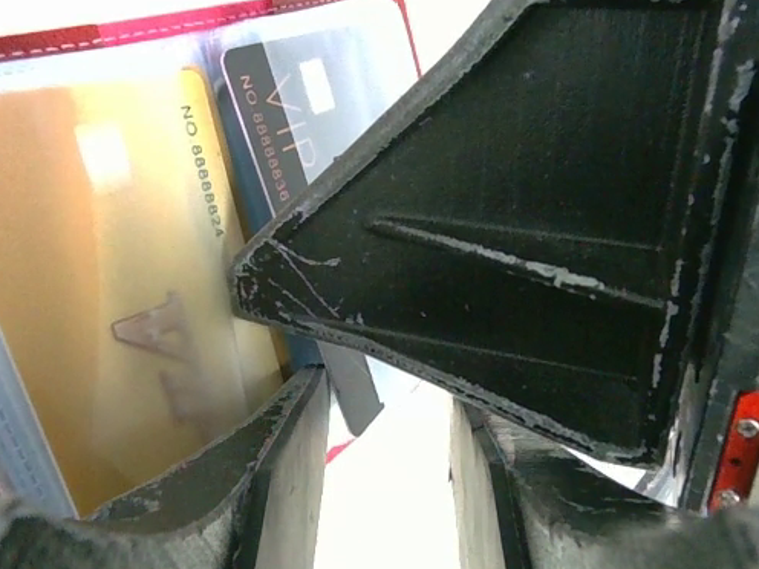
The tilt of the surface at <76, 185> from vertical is 88 deg.
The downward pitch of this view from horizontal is 35 deg.
